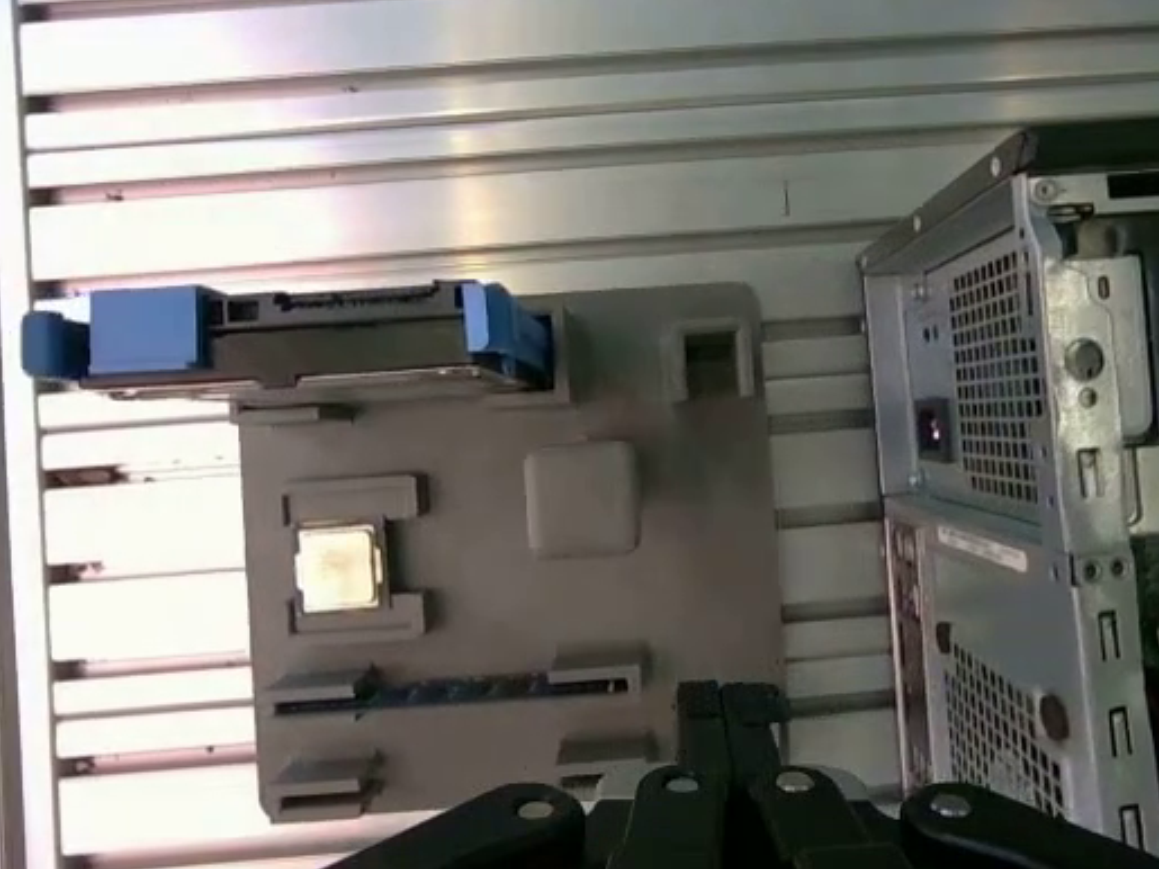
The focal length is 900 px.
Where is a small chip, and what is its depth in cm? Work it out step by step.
Position in the image: (338, 559)
Endpoints: (295, 571), (383, 566)
Span in pixels = sqrt((383 - 295)^2 + (571 - 566)^2) = 88 px
Actual span: about 3.5 cm
Distance from the camera = focal length * actual span / span in pixels = 900 * 3.5 / 88 = 35.8 cm
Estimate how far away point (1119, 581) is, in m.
0.208
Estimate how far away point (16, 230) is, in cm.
37.4
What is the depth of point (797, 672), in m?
0.374
